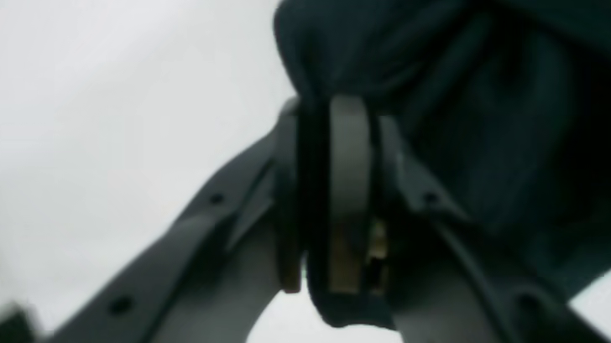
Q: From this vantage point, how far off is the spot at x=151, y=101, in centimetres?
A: 28.6 centimetres.
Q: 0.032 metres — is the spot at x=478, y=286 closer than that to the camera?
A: No.
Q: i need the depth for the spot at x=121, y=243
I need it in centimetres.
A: 32.6 centimetres.
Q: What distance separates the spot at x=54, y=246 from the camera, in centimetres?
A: 34.7 centimetres.
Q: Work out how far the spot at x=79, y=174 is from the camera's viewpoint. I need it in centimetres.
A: 32.4 centimetres.
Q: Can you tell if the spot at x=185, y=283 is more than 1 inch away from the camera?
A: Yes.
